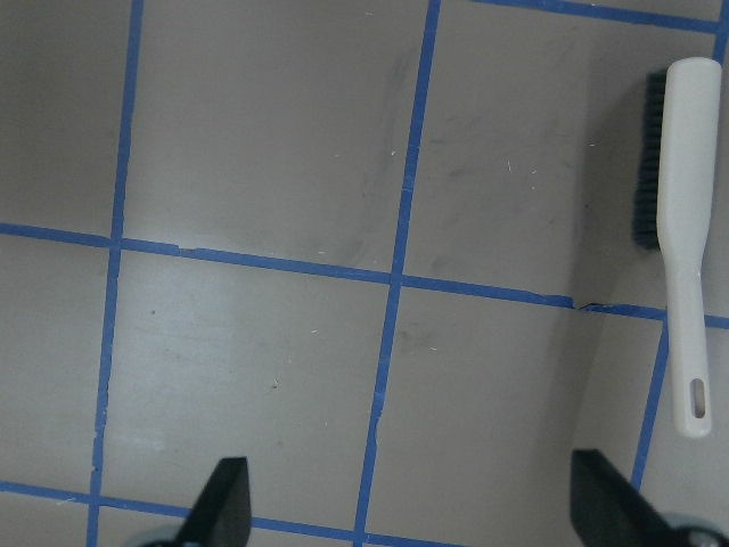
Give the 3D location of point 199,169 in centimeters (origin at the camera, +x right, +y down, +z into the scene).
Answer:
(-14.0, -9.0, 44.7)

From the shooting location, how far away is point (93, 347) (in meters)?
0.47

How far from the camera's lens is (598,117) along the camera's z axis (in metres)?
0.43

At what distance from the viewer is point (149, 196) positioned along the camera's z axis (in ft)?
1.48

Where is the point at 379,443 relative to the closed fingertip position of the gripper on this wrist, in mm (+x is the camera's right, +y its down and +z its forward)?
(0, 92, 310)

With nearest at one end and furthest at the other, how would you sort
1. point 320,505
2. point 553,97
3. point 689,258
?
point 689,258, point 553,97, point 320,505

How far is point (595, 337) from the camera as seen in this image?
456 mm

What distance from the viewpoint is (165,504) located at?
48.2 centimetres

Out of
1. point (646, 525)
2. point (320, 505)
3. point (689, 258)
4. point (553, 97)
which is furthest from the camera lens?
point (320, 505)

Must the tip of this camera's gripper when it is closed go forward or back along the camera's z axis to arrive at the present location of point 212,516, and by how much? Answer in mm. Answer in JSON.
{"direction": "back", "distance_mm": 47}

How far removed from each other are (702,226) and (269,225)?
0.34 m

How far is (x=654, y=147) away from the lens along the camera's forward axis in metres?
0.44

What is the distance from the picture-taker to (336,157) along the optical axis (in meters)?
0.44

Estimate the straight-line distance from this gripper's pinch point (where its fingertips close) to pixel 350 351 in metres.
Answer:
0.30

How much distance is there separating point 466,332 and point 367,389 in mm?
100

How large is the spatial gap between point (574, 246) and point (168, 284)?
0.35 m

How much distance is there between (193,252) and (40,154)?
0.503ft

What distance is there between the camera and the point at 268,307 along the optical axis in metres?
0.46

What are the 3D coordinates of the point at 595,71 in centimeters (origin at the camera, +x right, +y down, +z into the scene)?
(18.7, -16.7, 43.0)

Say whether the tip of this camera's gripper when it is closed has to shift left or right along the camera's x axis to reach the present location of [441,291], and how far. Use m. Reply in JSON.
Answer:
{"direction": "right", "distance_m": 0.052}

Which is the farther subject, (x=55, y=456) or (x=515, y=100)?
(x=55, y=456)

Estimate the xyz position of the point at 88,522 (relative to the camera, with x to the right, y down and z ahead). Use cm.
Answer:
(-25.7, 22.8, 48.6)

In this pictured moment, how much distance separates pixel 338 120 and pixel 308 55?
58 mm

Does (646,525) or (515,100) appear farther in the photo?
(515,100)

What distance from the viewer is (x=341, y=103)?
43.8 cm

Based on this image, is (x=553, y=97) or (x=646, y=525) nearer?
(x=646, y=525)
